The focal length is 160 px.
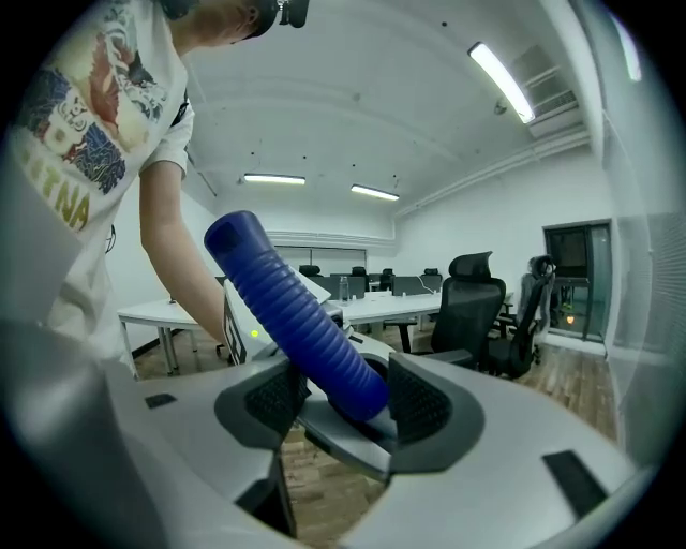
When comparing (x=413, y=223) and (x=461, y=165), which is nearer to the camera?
(x=461, y=165)

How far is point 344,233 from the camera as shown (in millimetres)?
4601

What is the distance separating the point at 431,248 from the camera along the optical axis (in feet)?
12.401

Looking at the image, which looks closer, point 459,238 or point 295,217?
point 459,238

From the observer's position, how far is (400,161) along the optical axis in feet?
9.815

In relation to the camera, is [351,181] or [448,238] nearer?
[448,238]

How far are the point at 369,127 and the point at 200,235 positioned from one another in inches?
160.33

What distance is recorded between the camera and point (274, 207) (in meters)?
3.956

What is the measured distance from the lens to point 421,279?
202.5 cm

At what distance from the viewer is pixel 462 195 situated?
2836 millimetres

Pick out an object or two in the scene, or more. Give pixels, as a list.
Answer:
- blue handle (301,322)

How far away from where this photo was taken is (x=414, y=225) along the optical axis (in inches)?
169.25

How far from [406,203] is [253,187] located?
14.345ft

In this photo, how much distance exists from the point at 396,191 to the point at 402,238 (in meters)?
1.421

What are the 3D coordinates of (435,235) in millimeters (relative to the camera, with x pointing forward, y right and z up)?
(3632, 2188, 999)

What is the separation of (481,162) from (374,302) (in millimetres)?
3515

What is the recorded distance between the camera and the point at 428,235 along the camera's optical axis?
12.662 ft

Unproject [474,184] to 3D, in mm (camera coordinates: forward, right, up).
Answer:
(2544, 2608, 1863)
